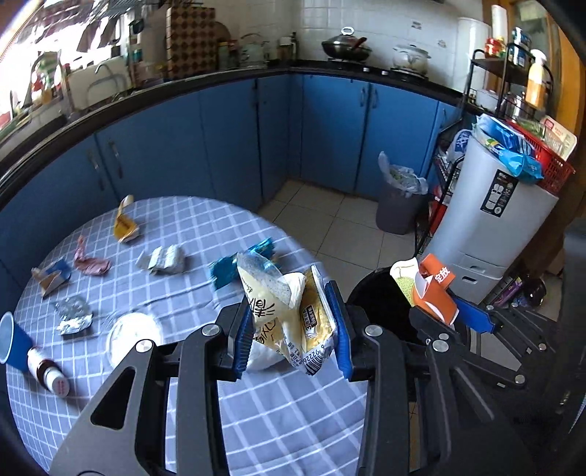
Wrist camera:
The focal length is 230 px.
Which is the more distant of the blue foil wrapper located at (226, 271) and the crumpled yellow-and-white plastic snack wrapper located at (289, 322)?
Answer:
blue foil wrapper
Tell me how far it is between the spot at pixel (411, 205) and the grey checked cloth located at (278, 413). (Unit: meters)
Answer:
1.129
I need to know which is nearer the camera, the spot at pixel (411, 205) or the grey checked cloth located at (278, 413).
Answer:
grey checked cloth located at (278, 413)
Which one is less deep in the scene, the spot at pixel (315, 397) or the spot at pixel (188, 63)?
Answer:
spot at pixel (315, 397)
